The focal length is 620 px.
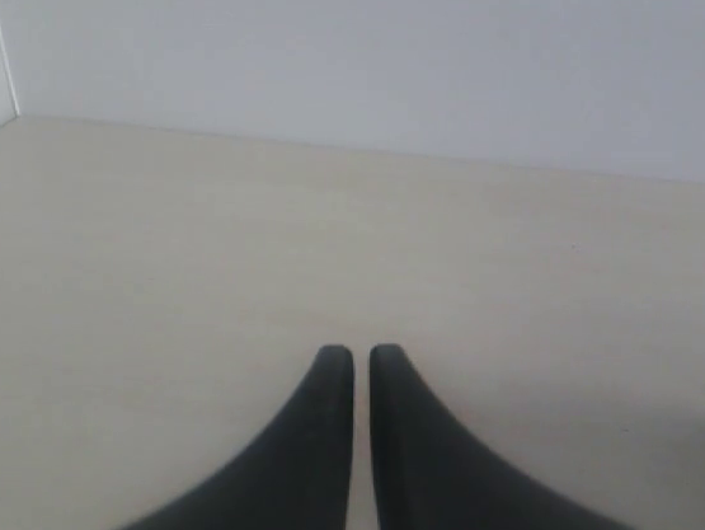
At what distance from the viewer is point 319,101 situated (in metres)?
0.667

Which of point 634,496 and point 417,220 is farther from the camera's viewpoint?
point 417,220

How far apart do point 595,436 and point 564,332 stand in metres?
0.093

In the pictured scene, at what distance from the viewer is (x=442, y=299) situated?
0.463 m

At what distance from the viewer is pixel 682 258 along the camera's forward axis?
528 mm

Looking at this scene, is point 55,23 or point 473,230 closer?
point 473,230

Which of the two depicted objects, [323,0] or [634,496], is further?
[323,0]

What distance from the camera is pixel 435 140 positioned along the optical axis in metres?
0.674

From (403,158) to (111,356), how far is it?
15.37 inches

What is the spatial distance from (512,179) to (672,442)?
0.345 m

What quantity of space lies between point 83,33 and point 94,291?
345 mm

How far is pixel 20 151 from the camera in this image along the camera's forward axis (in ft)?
2.095

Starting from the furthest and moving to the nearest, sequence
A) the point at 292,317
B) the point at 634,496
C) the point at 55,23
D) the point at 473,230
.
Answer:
1. the point at 55,23
2. the point at 473,230
3. the point at 292,317
4. the point at 634,496

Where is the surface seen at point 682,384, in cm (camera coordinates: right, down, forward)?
(20.9, 7.6, 39.9)

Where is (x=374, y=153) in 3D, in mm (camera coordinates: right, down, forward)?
(24, -123, 685)

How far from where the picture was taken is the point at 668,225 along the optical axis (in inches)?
22.74

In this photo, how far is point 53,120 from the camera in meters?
0.712

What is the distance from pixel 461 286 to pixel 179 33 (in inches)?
15.70

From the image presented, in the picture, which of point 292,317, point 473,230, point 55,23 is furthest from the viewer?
point 55,23

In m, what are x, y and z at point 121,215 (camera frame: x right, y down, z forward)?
(-0.198, -0.043, 0.542)

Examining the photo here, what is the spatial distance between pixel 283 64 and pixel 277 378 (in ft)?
1.252

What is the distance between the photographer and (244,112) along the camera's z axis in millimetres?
687

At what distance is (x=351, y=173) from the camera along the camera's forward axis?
0.638 metres
